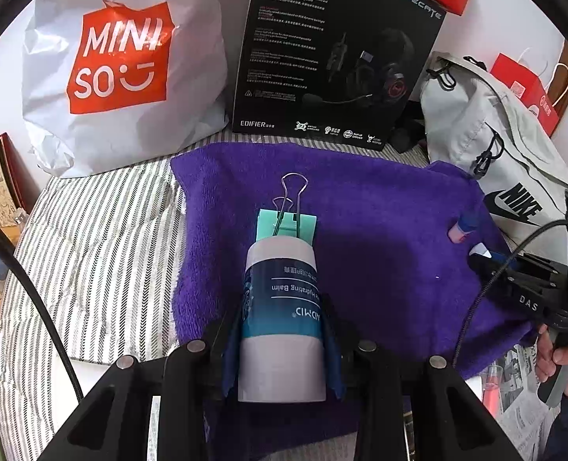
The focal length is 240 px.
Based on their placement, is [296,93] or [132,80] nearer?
[132,80]

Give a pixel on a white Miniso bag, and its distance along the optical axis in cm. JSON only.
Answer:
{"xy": [123, 72], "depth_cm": 11.2}

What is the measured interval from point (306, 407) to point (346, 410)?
2.6cm

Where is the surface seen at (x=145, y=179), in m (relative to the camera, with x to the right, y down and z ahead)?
(-0.132, -0.049, 0.199)

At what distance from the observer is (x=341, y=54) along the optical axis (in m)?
0.197

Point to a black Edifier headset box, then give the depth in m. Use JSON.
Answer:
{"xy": [336, 57], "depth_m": 0.200}

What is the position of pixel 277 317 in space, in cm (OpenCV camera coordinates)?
(-0.2, 3.3, 8.7)

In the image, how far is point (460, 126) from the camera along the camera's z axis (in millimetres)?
235

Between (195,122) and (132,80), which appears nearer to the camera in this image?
(132,80)

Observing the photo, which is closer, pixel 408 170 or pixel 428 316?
pixel 428 316

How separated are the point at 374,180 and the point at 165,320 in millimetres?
221

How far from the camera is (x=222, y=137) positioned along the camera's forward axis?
25.7 cm

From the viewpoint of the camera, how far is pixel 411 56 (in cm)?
19.4

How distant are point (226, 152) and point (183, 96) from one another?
6.5cm

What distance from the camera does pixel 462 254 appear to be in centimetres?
21.5

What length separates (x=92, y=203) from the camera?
0.557ft

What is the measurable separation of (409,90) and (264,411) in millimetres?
348

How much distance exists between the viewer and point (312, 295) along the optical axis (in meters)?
0.097

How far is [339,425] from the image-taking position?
107 millimetres
